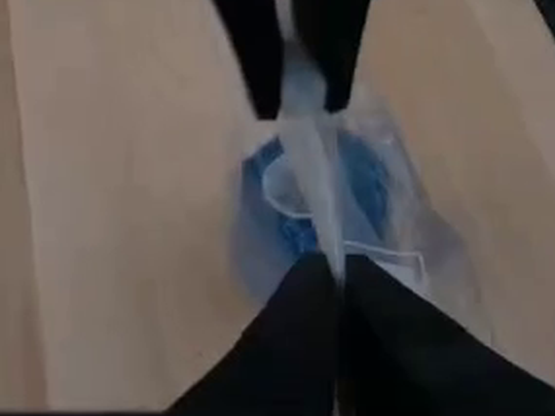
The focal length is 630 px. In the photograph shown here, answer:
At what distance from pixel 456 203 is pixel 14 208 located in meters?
0.181

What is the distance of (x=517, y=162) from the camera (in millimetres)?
269

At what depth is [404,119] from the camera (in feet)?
0.902

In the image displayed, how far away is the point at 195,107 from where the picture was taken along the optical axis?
10.84 inches

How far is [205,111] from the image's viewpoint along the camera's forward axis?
0.275 meters

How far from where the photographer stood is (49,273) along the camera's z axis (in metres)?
0.248

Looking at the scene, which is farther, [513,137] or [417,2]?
[417,2]

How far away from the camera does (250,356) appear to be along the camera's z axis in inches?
2.74

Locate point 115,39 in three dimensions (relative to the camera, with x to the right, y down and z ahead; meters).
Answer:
(-0.075, -0.078, 0.287)

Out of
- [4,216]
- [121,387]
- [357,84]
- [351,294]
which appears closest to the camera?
[351,294]

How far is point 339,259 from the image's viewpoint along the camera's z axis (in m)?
0.102

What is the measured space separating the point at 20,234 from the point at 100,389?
0.232 ft

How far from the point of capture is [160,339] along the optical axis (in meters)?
0.240

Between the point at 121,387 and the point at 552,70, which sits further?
the point at 552,70

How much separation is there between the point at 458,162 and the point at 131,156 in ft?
0.456

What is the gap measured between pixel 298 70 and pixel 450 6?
21.7 cm

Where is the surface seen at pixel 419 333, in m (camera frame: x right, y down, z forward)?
(0.017, 0.015, 0.075)

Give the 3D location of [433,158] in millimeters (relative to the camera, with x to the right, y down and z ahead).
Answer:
(66, -21, 269)

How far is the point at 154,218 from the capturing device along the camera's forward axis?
25.7 centimetres

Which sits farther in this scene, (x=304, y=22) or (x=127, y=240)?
(x=127, y=240)

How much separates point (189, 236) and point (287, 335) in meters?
0.183

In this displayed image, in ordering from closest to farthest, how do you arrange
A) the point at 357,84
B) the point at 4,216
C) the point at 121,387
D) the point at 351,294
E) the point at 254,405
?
the point at 254,405 → the point at 351,294 → the point at 121,387 → the point at 4,216 → the point at 357,84

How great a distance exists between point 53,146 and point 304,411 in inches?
9.27
